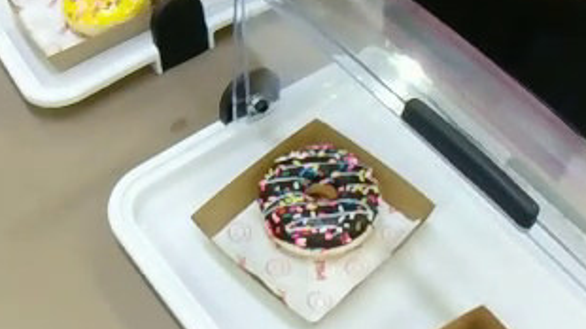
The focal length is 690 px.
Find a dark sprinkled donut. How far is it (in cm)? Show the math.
Pixel: (320, 195)
Endpoints: (263, 216), (377, 183)
Apparent size = √((377 - 263)² + (216 - 183)²) = 119 px
Physical size ≈ 9.1 cm
Distance = focal length · physical size / apparent size = 690 · 9.1 / 119 = 52.8 cm
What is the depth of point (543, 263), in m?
0.545
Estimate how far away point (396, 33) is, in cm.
41.9
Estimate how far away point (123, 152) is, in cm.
57.5
